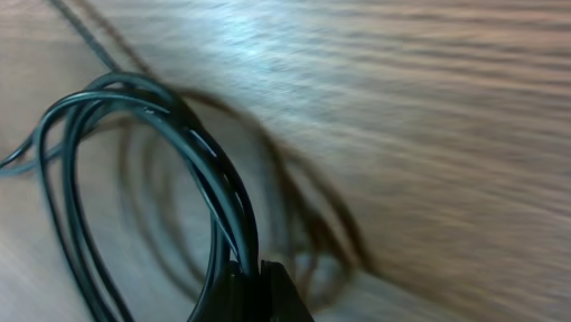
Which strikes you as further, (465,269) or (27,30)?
(27,30)

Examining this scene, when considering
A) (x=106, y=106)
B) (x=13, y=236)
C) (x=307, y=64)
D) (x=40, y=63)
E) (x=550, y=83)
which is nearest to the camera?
(x=550, y=83)

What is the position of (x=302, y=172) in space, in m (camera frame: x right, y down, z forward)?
(0.005, 0.003, 0.112)

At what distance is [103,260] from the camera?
16.8 cm

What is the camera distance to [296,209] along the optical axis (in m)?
0.115

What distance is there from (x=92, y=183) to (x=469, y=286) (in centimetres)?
15.6

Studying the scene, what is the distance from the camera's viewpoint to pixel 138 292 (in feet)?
0.526

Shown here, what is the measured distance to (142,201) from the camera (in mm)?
150

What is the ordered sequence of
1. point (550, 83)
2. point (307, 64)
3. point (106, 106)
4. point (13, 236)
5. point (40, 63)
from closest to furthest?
1. point (550, 83)
2. point (307, 64)
3. point (106, 106)
4. point (40, 63)
5. point (13, 236)

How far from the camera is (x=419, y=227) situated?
0.098m

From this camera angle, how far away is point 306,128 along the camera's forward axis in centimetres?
10.9

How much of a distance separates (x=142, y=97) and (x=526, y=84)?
11.3 centimetres

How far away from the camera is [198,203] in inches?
5.27

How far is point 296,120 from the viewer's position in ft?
0.363

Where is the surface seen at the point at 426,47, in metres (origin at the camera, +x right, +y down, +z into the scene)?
(0.034, -0.028, 0.091)

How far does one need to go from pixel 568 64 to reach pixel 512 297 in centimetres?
5.3

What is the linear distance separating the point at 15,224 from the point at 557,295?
26.1 cm

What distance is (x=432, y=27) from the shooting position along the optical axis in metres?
0.090

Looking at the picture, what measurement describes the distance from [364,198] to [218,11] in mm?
76

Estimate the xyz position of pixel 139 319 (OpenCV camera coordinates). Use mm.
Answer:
(-67, 72, 163)

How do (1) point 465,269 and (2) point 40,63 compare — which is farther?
(2) point 40,63

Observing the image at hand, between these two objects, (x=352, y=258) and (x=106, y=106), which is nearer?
(x=352, y=258)

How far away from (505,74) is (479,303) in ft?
0.181
